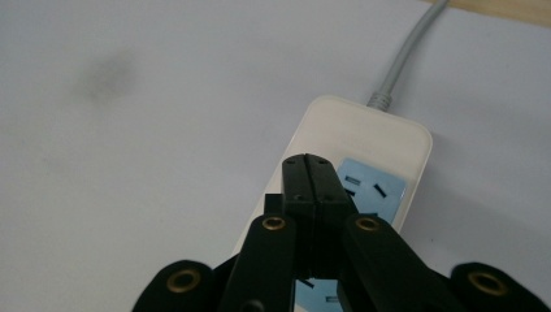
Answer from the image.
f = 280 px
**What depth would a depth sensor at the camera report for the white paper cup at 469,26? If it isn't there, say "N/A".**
N/A

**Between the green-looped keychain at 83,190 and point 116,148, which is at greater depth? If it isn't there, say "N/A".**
N/A

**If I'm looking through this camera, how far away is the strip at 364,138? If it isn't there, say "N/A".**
6.0 inches.

